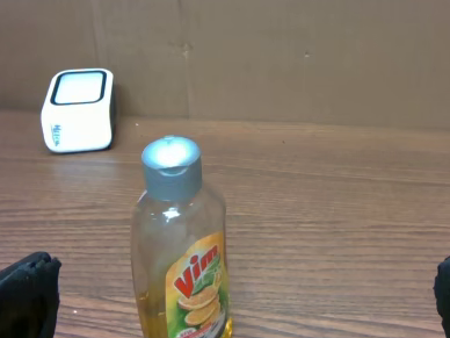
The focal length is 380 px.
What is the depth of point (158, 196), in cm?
20.0
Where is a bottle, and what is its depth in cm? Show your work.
Position in the image: (182, 253)
Endpoints: (130, 244), (223, 239)
Size in the image = √((223 - 130)² + (244 - 239)²) = 93 px
True size ≈ 5.4 cm
Distance from the camera = focal length × true size / size in the image = 380 × 5.4 / 93 = 22.1 cm
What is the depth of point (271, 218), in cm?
40.5
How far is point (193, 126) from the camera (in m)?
0.617
